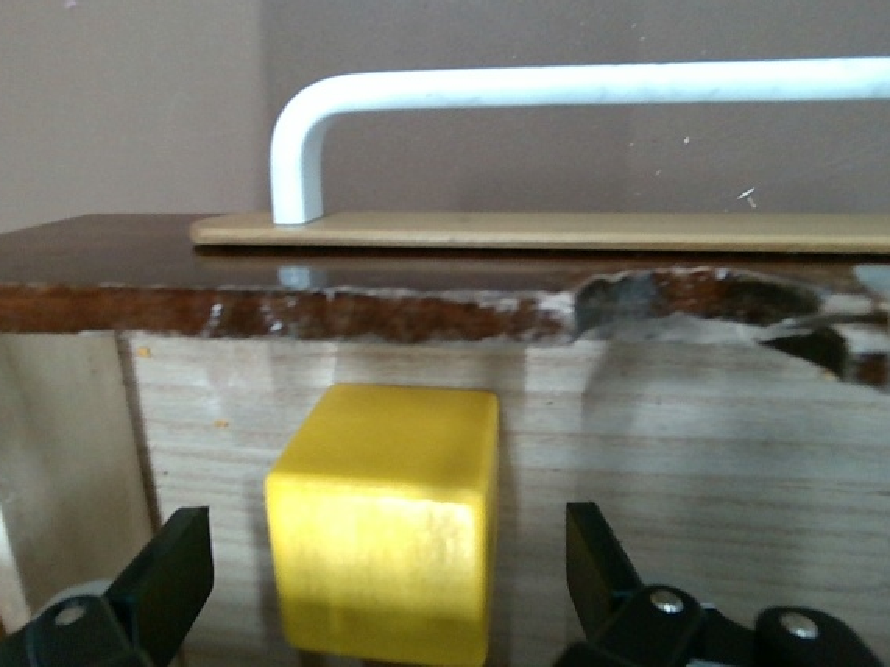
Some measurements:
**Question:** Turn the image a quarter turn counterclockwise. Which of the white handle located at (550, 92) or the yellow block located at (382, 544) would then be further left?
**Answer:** the white handle

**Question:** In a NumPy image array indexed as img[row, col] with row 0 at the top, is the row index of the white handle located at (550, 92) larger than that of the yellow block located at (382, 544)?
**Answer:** no

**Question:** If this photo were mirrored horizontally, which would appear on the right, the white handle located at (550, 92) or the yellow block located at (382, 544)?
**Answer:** the yellow block

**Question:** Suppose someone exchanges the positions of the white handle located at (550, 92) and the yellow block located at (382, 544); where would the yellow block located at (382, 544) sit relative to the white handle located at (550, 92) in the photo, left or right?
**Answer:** right

